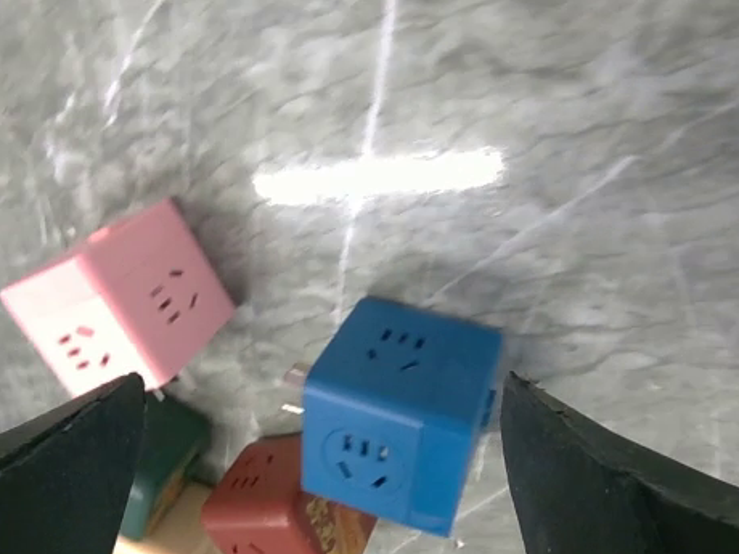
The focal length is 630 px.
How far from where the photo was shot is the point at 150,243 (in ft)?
0.825

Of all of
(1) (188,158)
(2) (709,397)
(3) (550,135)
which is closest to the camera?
(3) (550,135)

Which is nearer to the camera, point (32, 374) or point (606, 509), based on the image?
point (606, 509)

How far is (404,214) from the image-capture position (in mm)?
236

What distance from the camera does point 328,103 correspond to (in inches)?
8.89

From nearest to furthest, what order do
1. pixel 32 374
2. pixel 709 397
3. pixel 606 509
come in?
pixel 606 509 → pixel 709 397 → pixel 32 374

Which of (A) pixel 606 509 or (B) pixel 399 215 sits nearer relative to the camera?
(A) pixel 606 509

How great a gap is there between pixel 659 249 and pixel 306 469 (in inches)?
5.71

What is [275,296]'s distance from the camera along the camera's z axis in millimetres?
277

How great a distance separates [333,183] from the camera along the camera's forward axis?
240mm

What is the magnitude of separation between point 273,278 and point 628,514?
206 millimetres

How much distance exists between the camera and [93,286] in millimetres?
226

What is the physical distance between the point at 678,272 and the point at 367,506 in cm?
13.5

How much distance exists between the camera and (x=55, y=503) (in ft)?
0.329

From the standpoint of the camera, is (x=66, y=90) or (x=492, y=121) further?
(x=66, y=90)

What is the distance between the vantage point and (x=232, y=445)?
1.110 feet

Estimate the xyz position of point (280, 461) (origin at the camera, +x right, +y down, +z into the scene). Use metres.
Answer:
(-0.042, 0.087, 0.292)

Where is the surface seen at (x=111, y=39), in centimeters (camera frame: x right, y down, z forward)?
(-9.9, -9.1, 24.3)

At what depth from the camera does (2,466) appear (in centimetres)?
8.7

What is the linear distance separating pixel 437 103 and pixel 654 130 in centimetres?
6.7

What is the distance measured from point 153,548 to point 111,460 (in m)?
0.228

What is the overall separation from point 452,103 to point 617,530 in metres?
0.155

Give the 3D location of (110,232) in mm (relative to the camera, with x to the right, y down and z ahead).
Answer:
(-100, -17, 241)
